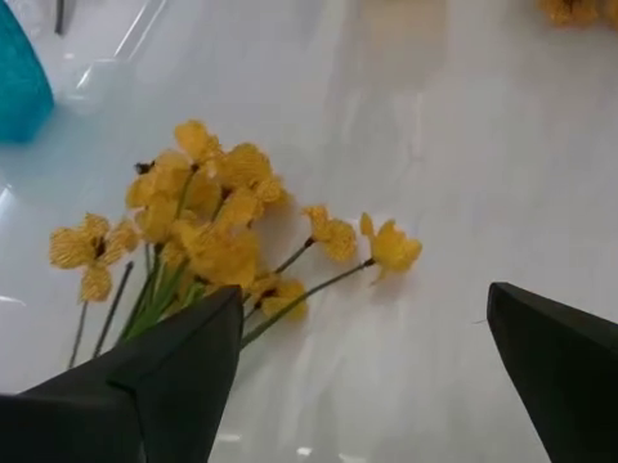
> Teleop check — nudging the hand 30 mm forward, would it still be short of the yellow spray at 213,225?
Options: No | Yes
Yes
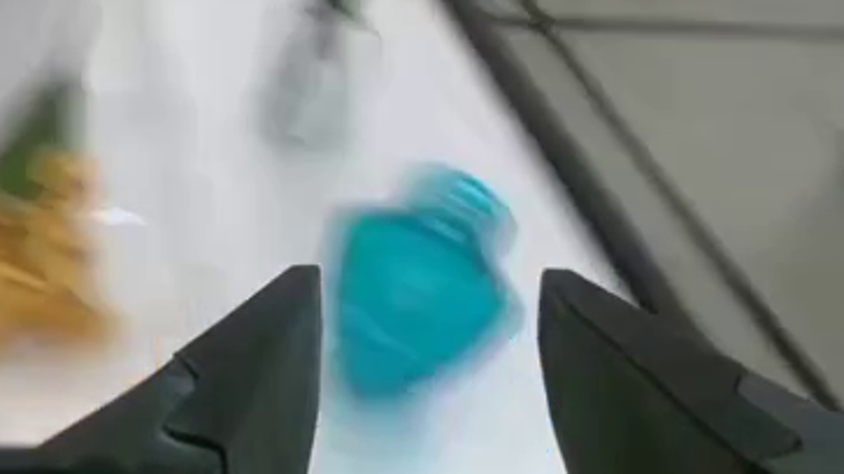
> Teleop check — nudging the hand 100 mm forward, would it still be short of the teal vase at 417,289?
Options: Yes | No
Yes
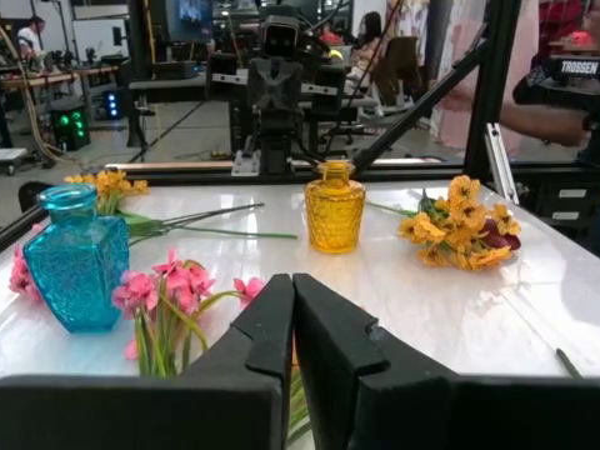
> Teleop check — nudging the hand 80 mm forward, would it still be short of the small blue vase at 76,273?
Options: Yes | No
Yes
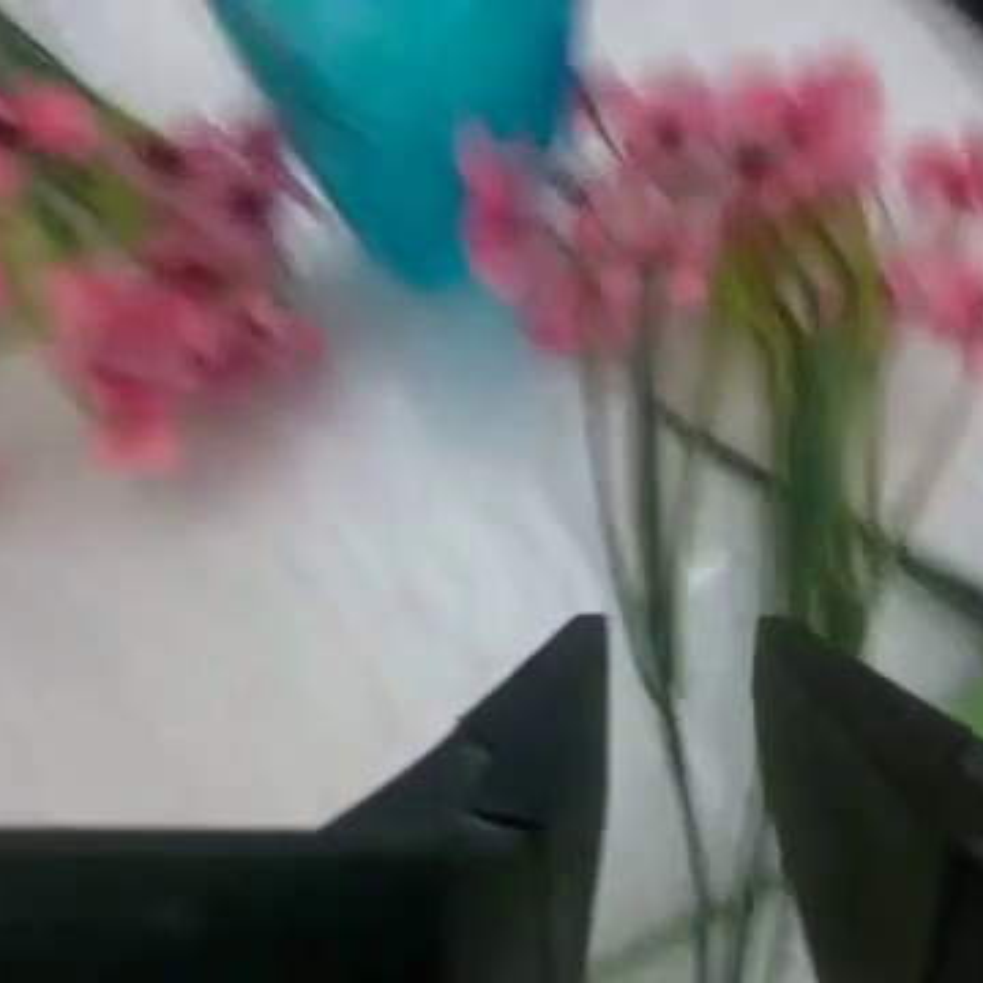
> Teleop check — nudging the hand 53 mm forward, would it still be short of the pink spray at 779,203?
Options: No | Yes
Yes
